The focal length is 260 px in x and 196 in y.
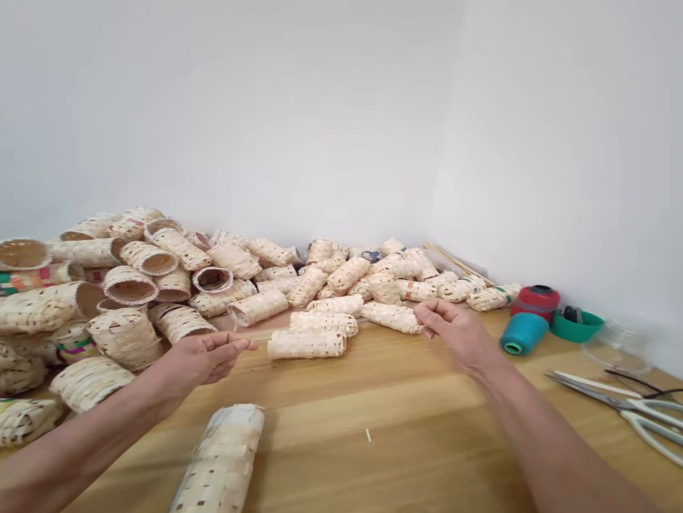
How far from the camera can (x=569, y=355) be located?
0.399 meters

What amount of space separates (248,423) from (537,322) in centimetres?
45.6

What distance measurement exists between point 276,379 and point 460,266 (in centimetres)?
57.1

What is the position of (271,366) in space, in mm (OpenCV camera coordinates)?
(-105, 219, 389)

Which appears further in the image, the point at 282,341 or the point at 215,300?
the point at 215,300

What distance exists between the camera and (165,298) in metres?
0.510

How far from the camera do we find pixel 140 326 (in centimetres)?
37.3

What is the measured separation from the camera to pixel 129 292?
46.7cm

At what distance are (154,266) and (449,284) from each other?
0.600m

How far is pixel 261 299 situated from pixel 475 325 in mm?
375

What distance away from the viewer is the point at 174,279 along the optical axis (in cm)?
49.0

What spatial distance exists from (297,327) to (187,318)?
181 mm

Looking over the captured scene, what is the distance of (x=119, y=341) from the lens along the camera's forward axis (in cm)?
36.2

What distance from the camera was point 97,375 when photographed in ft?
1.047

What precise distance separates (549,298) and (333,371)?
0.411 metres

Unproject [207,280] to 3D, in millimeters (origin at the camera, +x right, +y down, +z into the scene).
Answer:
(-297, 70, 586)

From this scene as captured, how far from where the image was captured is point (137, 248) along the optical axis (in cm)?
47.3

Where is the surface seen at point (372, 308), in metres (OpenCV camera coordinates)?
(0.059, 0.129, 0.485)

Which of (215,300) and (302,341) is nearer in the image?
(302,341)

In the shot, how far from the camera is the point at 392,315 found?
459 millimetres
